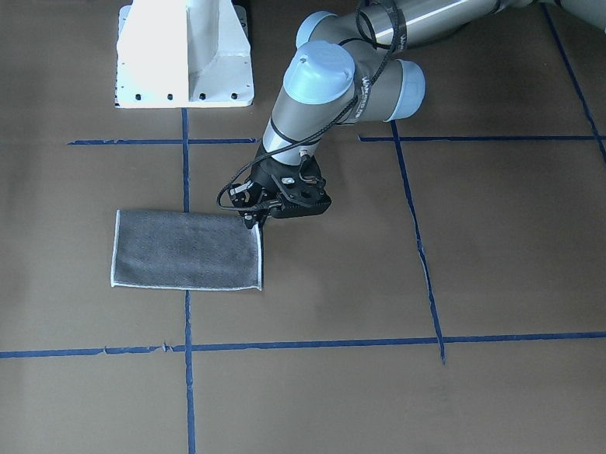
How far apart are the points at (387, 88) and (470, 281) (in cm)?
39.4
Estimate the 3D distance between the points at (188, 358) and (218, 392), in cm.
6.9
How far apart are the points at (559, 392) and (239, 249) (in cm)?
54.8
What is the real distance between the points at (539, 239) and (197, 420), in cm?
67.2
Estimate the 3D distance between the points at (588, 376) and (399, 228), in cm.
37.3
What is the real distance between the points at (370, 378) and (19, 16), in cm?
99.5
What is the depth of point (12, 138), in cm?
97.8
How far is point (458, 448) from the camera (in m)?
0.787
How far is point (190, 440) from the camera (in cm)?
77.8
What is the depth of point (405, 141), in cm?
101.9
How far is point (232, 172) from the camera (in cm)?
96.8
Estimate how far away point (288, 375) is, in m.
0.821
